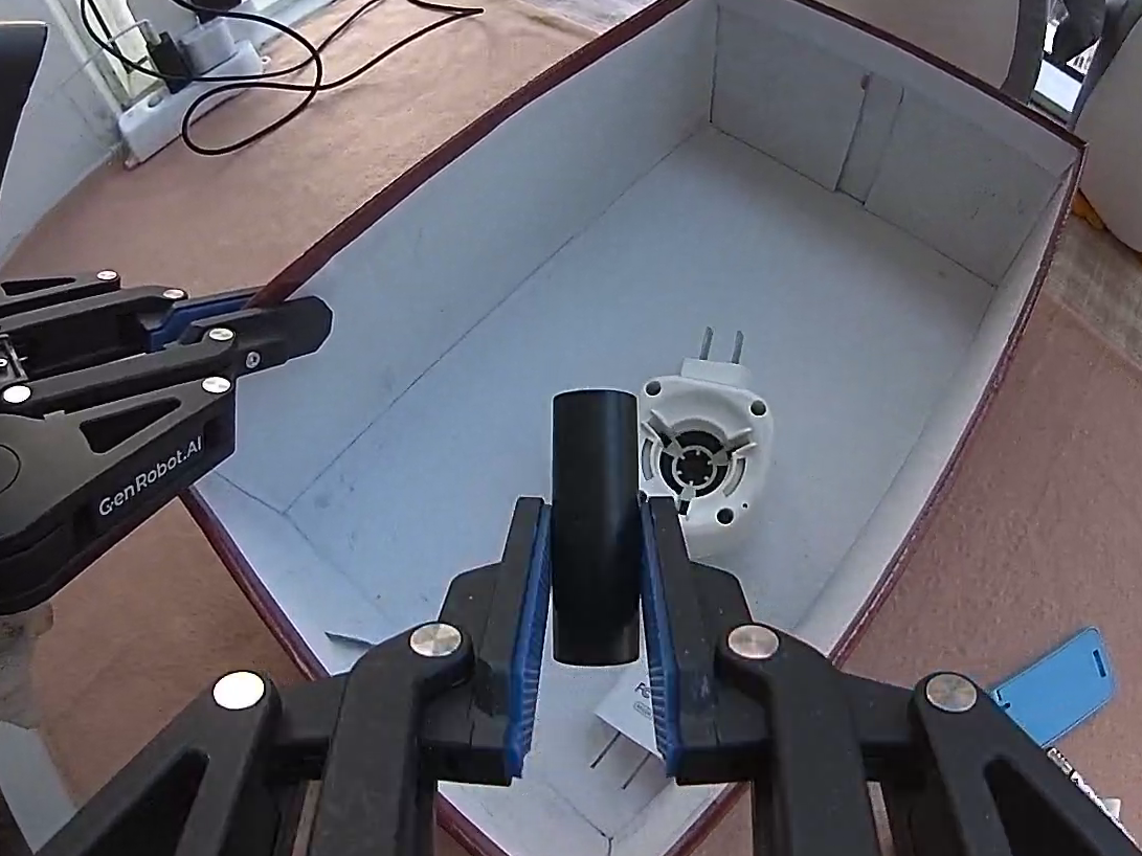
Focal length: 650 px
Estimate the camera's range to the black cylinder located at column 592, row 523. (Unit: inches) 4.4 inches
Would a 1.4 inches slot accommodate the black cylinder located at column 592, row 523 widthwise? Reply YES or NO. YES
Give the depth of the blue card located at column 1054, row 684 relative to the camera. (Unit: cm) 18.5 centimeters
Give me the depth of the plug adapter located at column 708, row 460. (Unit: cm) 21.0 centimeters
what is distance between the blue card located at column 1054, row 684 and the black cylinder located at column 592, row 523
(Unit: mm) 225 millimeters
